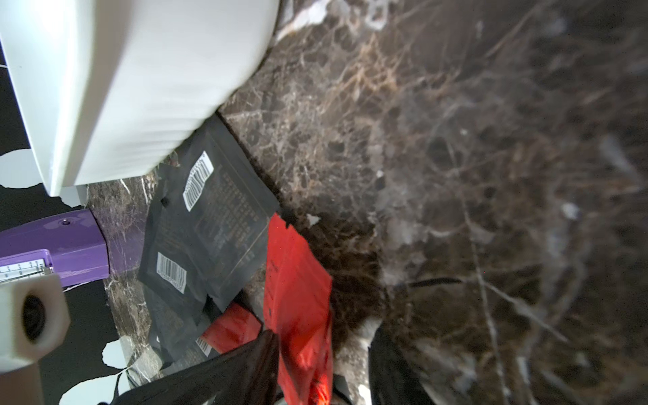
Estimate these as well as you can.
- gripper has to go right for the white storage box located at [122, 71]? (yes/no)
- no
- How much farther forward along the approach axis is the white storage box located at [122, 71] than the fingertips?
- About 1.5cm along the axis.
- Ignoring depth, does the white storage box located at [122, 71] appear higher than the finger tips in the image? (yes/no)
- Yes.
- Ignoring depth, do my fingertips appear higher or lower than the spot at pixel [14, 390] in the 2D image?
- The fingertips are higher in the 2D image.
